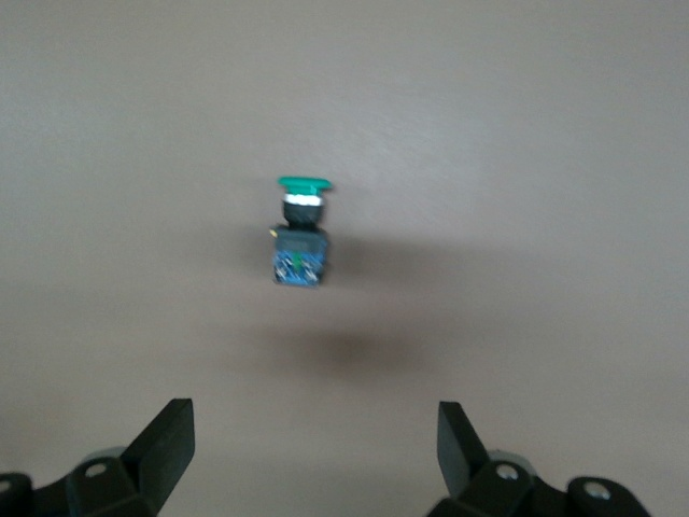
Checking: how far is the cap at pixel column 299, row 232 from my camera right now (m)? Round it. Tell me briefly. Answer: Roughly 0.30 m from the viewpoint.
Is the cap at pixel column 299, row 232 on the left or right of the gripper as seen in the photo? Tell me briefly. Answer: Left!
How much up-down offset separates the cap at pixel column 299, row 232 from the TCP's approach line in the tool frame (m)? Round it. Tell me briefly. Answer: Around 0.06 m up, I think.
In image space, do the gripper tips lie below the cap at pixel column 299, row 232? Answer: Yes.
